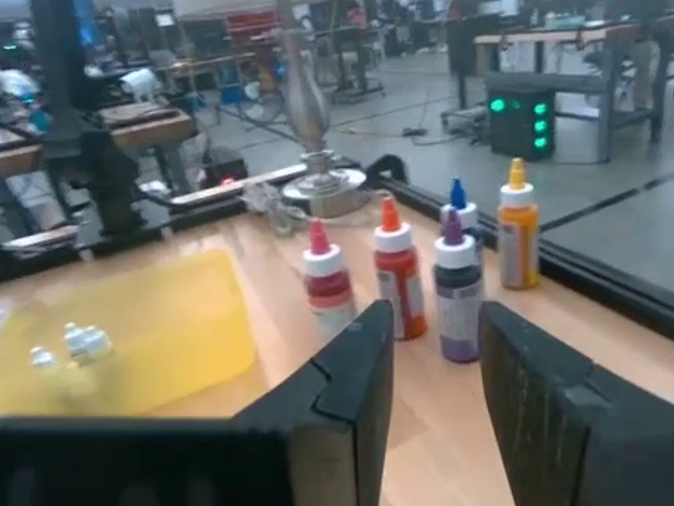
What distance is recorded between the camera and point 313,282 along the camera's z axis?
0.349m

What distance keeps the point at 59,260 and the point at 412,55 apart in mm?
5065

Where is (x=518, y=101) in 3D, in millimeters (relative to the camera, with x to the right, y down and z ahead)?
(1430, -1195, 3617)

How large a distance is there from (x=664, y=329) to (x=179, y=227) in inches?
25.23

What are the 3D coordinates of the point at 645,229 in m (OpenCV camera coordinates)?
(1.741, -0.134, 2.514)

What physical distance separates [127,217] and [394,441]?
569 millimetres

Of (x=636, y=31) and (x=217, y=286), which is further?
(x=636, y=31)

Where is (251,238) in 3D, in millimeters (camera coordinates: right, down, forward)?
(-115, -20, 667)

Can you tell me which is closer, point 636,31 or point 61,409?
point 61,409

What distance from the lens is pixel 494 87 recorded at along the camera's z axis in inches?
148.20

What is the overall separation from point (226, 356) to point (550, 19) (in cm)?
455.2

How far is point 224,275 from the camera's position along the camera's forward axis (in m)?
0.460

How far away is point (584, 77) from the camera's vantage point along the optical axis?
336.4 centimetres

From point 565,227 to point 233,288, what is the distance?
266.2cm

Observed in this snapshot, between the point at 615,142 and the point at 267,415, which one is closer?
the point at 267,415

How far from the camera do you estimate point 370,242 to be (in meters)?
0.585

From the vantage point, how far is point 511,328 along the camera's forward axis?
0.091 m

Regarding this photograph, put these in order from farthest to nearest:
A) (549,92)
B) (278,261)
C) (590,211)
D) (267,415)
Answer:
1. (549,92)
2. (590,211)
3. (278,261)
4. (267,415)

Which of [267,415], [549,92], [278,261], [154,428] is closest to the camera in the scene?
[154,428]

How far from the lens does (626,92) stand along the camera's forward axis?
3.747 meters

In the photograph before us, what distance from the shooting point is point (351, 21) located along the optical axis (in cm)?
494.9

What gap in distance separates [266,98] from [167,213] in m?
4.474

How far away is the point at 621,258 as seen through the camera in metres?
2.284
